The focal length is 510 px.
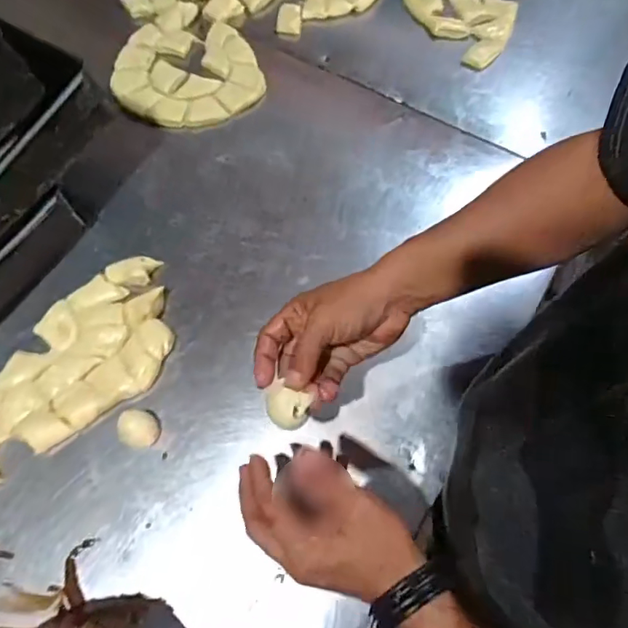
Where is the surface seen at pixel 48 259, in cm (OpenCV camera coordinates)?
(-28.6, -6.0, 56.8)

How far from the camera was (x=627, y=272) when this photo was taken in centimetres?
35.5

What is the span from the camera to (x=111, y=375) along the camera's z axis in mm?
512

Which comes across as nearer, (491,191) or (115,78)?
(491,191)

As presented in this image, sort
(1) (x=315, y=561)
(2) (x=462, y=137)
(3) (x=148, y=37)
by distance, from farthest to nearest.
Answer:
(3) (x=148, y=37) → (2) (x=462, y=137) → (1) (x=315, y=561)

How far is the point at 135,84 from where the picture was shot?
66.2 centimetres

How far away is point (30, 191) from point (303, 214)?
273mm

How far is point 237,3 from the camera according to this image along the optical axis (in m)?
0.706

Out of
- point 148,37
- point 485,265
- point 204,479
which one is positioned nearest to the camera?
point 485,265

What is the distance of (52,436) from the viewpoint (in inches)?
19.50

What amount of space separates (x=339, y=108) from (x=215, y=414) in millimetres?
411

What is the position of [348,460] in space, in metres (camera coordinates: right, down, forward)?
(0.034, 0.135, 0.474)

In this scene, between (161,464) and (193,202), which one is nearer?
(161,464)

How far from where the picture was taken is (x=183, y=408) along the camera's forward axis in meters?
0.501

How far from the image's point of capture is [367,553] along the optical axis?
327 mm

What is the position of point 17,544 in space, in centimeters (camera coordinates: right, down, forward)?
(-25.4, 19.9, 46.6)

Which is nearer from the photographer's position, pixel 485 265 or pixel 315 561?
pixel 315 561

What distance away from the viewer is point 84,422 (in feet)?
1.638

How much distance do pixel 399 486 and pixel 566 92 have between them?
21.01 inches

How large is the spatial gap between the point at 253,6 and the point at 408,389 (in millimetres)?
607

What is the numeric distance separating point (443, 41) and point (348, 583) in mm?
663

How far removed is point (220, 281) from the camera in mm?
563

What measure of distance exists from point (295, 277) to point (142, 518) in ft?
0.886
